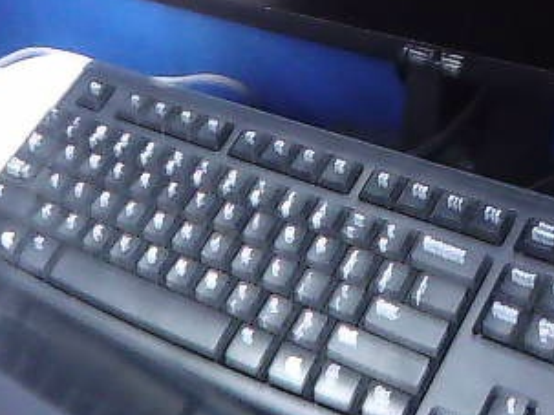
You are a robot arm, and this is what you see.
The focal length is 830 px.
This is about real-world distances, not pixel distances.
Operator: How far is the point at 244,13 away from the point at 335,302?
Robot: I get 14.3 cm.
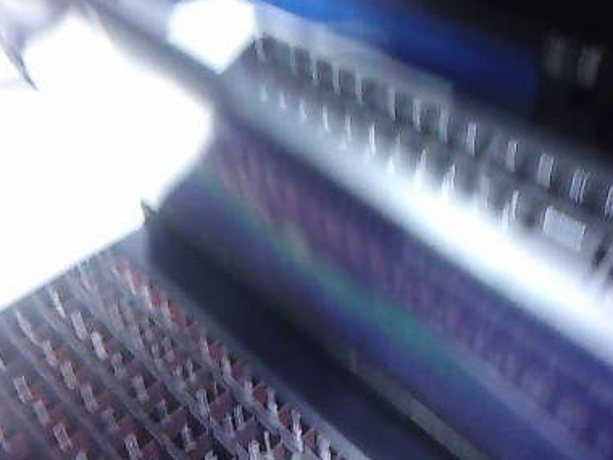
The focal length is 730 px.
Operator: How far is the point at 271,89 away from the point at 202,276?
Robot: I get 14.2 cm.
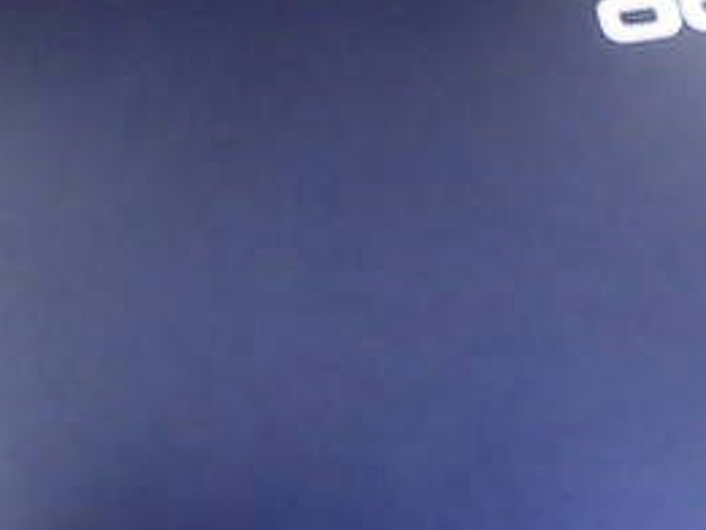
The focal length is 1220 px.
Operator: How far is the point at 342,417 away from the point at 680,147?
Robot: I get 5.2 cm.
